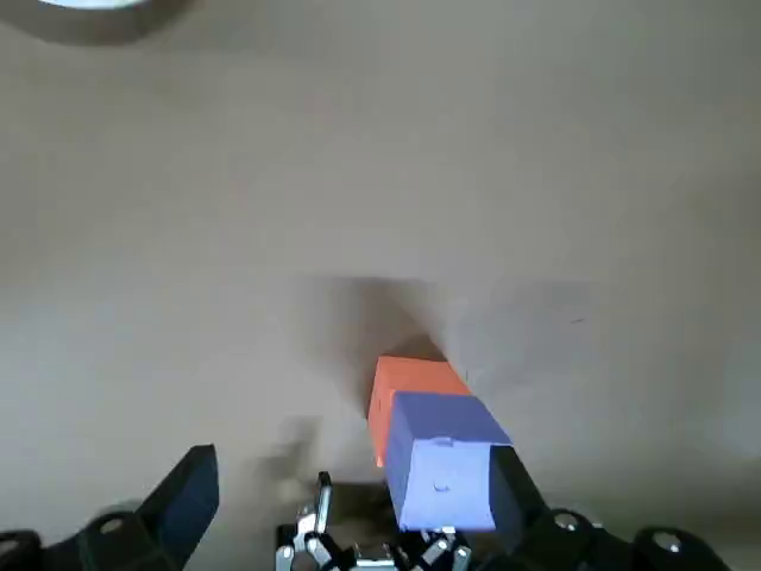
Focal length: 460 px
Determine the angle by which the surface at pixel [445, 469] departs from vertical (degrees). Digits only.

88

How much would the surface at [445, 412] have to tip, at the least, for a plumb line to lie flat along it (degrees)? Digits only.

1

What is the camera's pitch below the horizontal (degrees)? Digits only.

74

